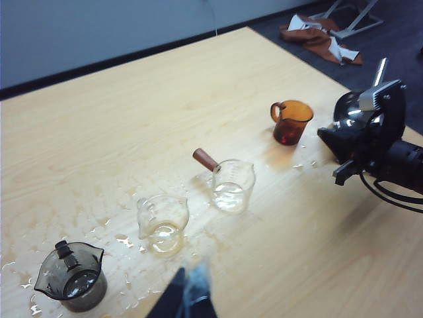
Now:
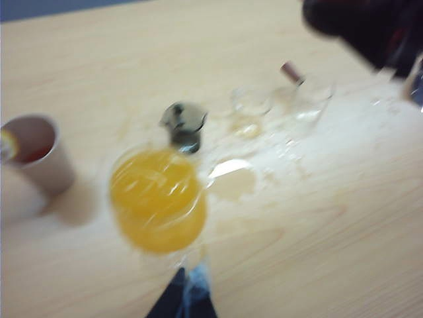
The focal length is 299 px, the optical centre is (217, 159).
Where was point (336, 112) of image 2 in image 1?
[264, 193]
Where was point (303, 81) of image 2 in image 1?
[220, 167]
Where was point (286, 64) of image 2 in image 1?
[196, 152]
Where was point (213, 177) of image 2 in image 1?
out of view
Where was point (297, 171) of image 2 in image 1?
[237, 287]
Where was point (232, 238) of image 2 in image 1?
out of view
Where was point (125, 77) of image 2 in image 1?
out of view
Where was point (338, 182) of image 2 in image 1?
[288, 288]
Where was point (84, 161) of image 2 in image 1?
out of view
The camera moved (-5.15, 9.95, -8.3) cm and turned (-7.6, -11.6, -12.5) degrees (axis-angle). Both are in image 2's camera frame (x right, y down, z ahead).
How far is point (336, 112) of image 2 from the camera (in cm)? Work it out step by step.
Same point in image 1: (264, 193)
Lens distortion: small
Without the rotation = (264, 193) rotated by (7.6, 11.6, 12.5) degrees = (323, 171)
Shift in y = 171 - 112 = 59 px
Pixels from centre = 171 - 159 = 12 px
Depth = (focal length · move down - pixels from centre · move ahead) / shift = (299 · 9.95 - 12 · (-8.3)) / 59 = (2975.05 - (-99.6)) / 59 = 3074.65 / 59 = 52.1 cm
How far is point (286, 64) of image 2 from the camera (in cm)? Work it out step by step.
Same point in image 1: (196, 152)
Lens distortion: small
Without the rotation = (196, 152) rotated by (7.6, 11.6, 12.5) degrees = (263, 114)
Shift in y = 114 - 64 = 50 px
Pixels from centre = 114 - 159 = -45 px
Depth = (focal length · move down - pixels from centre · move ahead) / shift = (299 · 9.95 - (-45) · (-8.3)) / 50 = (2975.05 - 373.5) / 50 = 2601.55 / 50 = 52.0 cm
